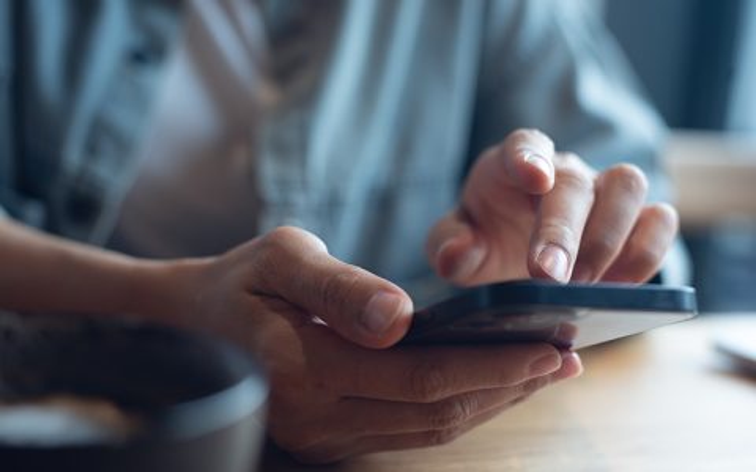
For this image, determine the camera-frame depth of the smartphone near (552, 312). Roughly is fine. 19 in
